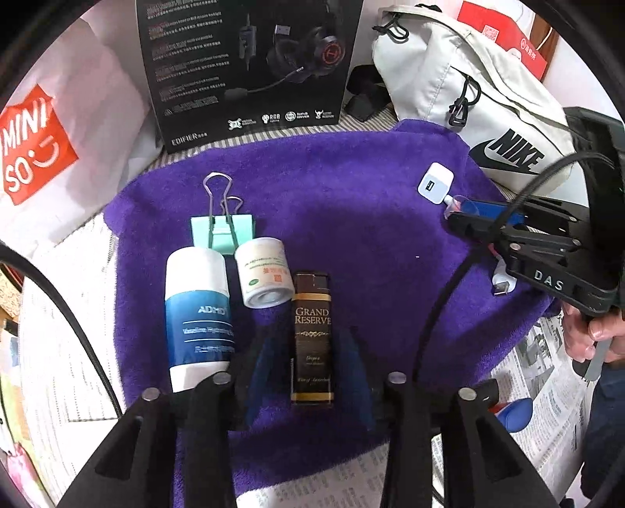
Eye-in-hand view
Q: Who's farther from the camera here, the spot at pixel <139, 110> or the spot at pixel <204, 396>?
A: the spot at pixel <139, 110>
Q: Give me the depth of the spot at pixel <215, 241>. Measure in cm.
A: roughly 14.7 centimeters
Q: Tell me the distance from the camera to the spot at pixel <287, 375>. Measure in cm.
A: roughly 12.2 centimeters
Q: The spot at pixel <396, 204> is how far from the camera? Measure in cm.
A: roughly 19.2 centimeters
Q: Estimate the distance from the camera to the spot at pixel <311, 271>. Measure in cm.
A: roughly 14.3 centimeters
